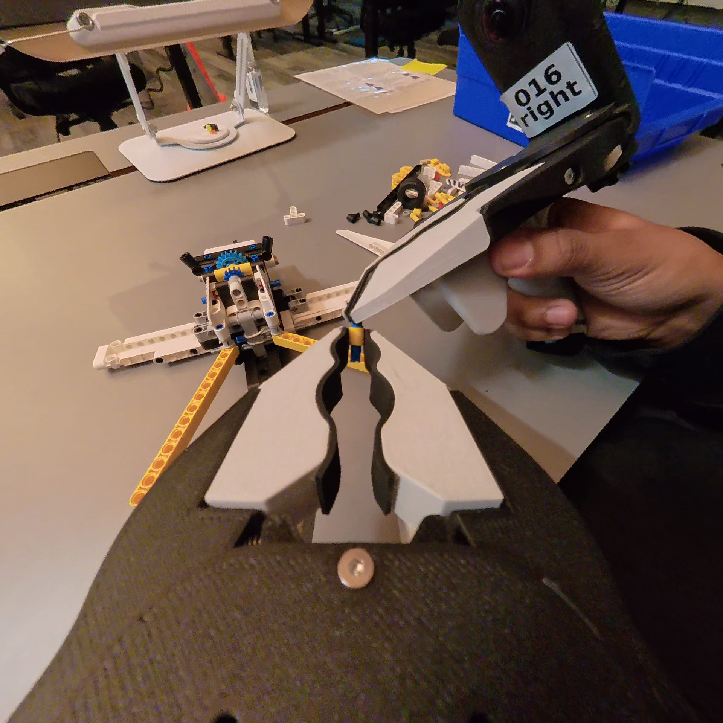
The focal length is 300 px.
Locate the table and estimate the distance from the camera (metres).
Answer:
(117, 430), 0.202 metres

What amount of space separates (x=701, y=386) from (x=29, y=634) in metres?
0.378

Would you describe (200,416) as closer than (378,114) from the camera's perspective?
Yes

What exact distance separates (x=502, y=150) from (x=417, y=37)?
2.788 meters

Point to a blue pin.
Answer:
(354, 352)

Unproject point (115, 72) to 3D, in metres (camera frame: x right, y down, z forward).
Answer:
(-1.174, -1.374, 1.444)

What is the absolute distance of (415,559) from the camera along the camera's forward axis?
51mm

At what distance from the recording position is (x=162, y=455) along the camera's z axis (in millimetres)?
154

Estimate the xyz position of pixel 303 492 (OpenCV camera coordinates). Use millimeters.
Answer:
(-13, 29, 67)

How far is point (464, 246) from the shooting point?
12.2cm

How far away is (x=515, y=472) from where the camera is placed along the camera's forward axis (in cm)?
7.1

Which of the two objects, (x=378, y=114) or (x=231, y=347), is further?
(x=378, y=114)

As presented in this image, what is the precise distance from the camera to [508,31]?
14.4 centimetres

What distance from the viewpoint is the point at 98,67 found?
1.421m

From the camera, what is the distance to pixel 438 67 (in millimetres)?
654

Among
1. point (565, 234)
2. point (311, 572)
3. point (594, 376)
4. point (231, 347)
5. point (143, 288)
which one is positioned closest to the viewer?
point (311, 572)

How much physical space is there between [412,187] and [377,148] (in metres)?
0.167

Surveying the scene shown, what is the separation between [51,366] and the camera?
0.763 feet

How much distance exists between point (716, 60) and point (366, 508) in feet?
2.162
